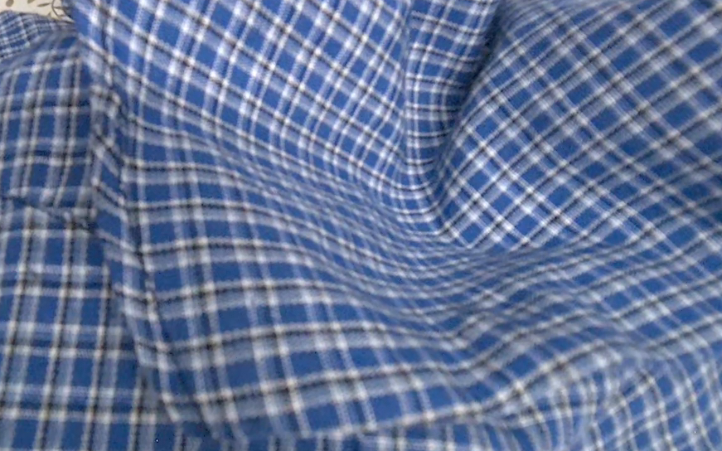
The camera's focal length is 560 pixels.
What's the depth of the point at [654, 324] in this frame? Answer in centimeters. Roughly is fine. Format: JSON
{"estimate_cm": 12}
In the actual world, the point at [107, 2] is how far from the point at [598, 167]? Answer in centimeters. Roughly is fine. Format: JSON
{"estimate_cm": 11}
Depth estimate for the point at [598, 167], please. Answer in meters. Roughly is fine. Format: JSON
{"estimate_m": 0.14}
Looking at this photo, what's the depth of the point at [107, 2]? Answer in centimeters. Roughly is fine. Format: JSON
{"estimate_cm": 8}
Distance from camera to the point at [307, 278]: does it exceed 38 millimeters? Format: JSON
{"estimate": true}
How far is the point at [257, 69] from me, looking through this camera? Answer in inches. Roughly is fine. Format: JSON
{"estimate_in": 4}
